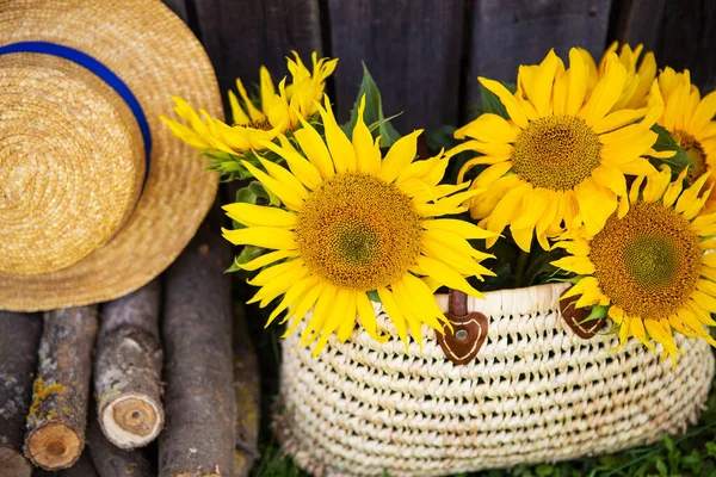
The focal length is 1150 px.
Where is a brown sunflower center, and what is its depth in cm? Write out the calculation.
Position in the image: (358, 231)
Endpoints: (298, 218), (419, 246)
Size in the image = sqrt((419 - 298)**2 + (246 - 218)**2) = 124 px
True size ~ 10.6 cm
Distance from the camera = focal length * true size / size in the image = 1150 * 10.6 / 124 = 98.3 cm
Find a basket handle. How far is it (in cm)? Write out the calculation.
Position in the image: (462, 330)
Endpoints: (461, 291), (463, 364)
Size in the image = sqrt((463 - 461)**2 + (364 - 291)**2) = 73 px
True size ~ 6.6 cm
Distance from the camera = focal length * true size / size in the image = 1150 * 6.6 / 73 = 104.0 cm
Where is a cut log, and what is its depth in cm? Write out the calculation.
Position in the image: (130, 369)
Endpoints: (127, 447), (135, 291)
Size in the image = sqrt((135 - 127)**2 + (447 - 291)**2) = 156 px
True size ~ 15.6 cm
Distance from the camera = focal length * true size / size in the image = 1150 * 15.6 / 156 = 115.0 cm
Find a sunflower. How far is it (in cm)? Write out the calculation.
Position in the image: (357, 233)
Endpoints: (226, 206), (491, 273)
Size in the image = sqrt((491 - 226)**2 + (273 - 206)**2) = 273 px
True size ~ 23.7 cm
Distance from the camera = focal length * true size / size in the image = 1150 * 23.7 / 273 = 99.8 cm
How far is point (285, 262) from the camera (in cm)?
101.2
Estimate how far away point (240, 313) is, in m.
1.366
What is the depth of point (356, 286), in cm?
100.4
